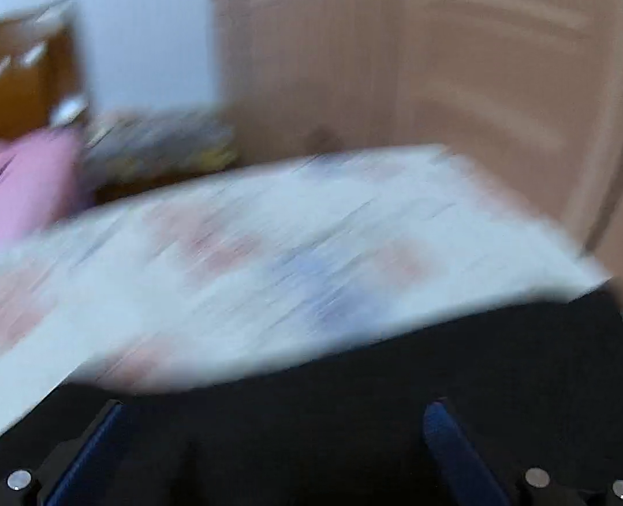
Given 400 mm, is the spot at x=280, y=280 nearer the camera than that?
yes

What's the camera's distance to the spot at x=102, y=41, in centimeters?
114.8 cm

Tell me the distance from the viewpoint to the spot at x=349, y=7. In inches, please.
22.2 in

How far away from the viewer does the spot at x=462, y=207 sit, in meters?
0.351 m

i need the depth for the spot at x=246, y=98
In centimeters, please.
120.9 cm

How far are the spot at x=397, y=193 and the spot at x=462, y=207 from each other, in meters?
0.071 m

